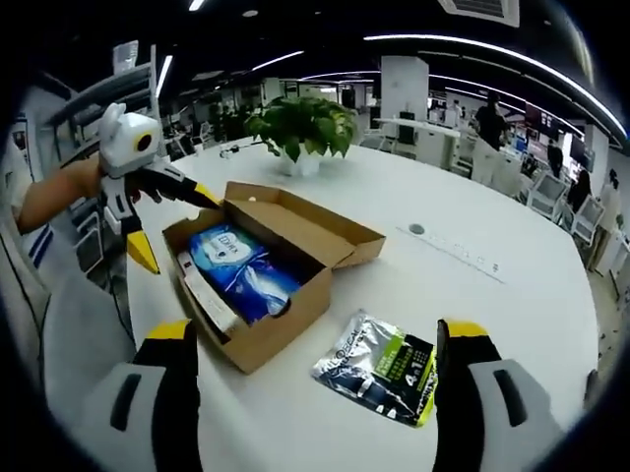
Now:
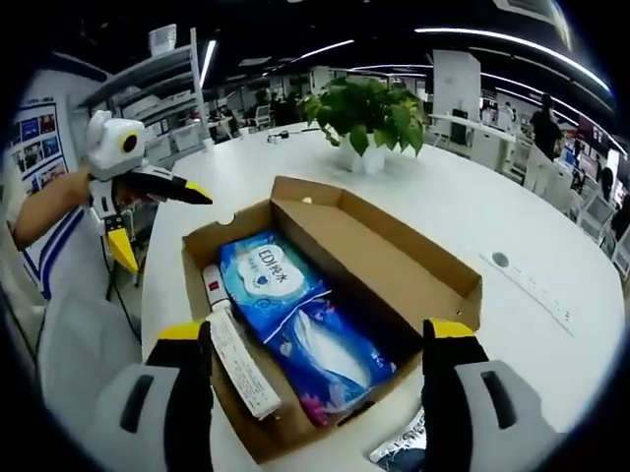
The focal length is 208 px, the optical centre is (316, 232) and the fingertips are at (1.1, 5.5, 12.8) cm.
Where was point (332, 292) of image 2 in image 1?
[270, 253]
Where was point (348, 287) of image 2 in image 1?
[280, 249]
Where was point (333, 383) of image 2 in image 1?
[270, 302]
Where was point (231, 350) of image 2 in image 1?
[203, 291]
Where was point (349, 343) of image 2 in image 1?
[281, 280]
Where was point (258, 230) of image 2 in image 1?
[216, 223]
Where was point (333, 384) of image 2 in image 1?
[270, 304]
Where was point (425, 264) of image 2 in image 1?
[336, 231]
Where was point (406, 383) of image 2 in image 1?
[331, 313]
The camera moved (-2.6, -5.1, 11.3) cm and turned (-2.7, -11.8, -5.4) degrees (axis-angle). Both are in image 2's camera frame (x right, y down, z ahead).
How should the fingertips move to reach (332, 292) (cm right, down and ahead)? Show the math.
Same point in image 1: (270, 253)
Lens distortion: small
Without the rotation = (270, 253) rotated by (2.7, 11.8, 5.4) degrees = (312, 240)
Disparity in y = 240 - 292 = -52 px
Pixels from centre = 240 - 232 = 8 px
Depth = (focal length * move down - pixels from centre * move ahead) / disparity = (208 * (-5.1) - 8 * 11.3) / (-52) = (-1060.8 - 90.4) / (-52) = -1151.2 / (-52) = 22.1 cm
Right of the camera ~ 1.8 cm
Down from the camera ~ 6.6 cm
From the fingertips = (right, down, depth) - fingertips = (1.8, 6.6, 22.1) - (1.1, 5.5, 12.8) = (0.7, 1.1, 9.3) cm
Between the fingers? no
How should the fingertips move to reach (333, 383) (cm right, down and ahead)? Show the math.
Same point in image 1: (270, 302)
Lens distortion: too large to triangulate
Estimated depth ~ 13.5 cm
Right of the camera ~ 1.4 cm
Down from the camera ~ 12.2 cm
From the fingertips = (right, down, depth) - fingertips = (1.4, 12.2, 13.5) - (1.1, 5.5, 12.8) = (0.3, 6.7, 0.7) cm
Between the fingers? no
